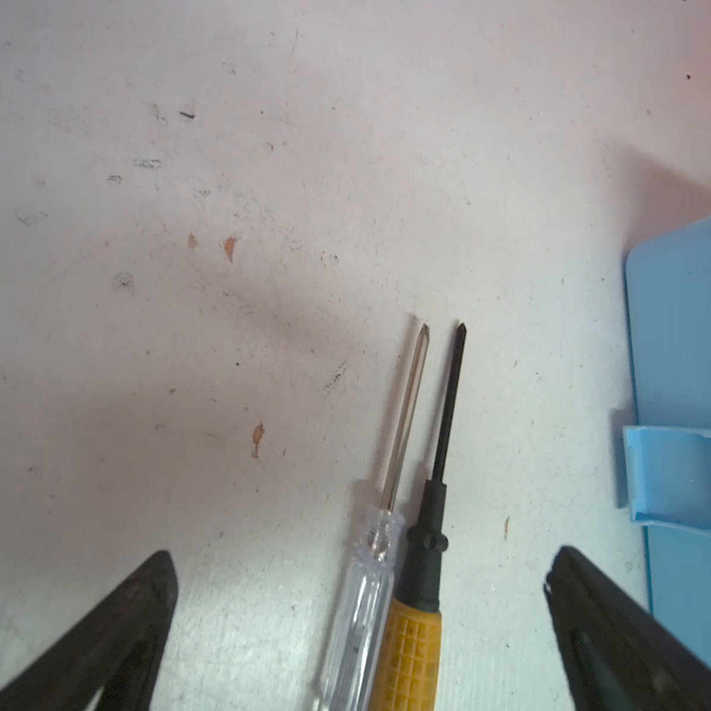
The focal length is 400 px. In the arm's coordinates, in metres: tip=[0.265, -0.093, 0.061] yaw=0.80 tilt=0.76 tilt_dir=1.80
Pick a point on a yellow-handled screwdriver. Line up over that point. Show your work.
Yellow-handled screwdriver: at (428, 554)
Where the gripper would land: (287, 525)
Offset right in the picture ~ 0.050 m
Offset up in the picture ~ -0.013 m
Picture right, in the arm's axes = (cos(yaw), sin(yaw)) = (cos(0.80), sin(0.80)) = (0.697, 0.717)
Picture up, in the arm's axes = (-sin(yaw), cos(yaw)) = (-0.717, 0.697)
Move = offset right * picture right + offset up * picture up = 0.050 * (0.697, 0.717) + (-0.013) * (-0.717, 0.697) = (0.044, 0.027) m
Goal = tip + move = (0.265, -0.093) + (0.044, 0.027) = (0.309, -0.066) m
Distance to move = sqrt(0.044**2 + 0.027**2) = 0.052 m
Lined up before moving (within 0.02 m)? 0.052 >= 0.02, so no
